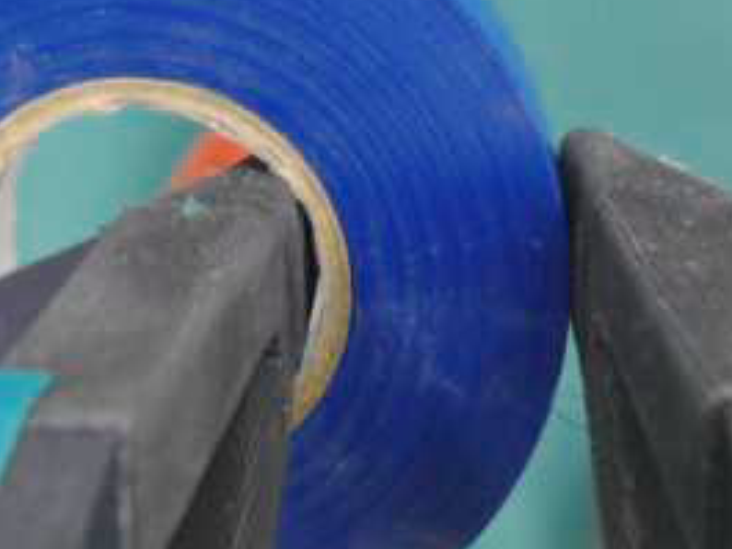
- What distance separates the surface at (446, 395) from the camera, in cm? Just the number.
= 14.9
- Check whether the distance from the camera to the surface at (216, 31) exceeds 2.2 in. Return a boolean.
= true
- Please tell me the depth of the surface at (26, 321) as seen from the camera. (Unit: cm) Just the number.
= 11.0
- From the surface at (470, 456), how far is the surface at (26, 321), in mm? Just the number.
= 52
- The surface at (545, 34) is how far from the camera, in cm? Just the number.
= 40.6
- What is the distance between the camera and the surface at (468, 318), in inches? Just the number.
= 5.8
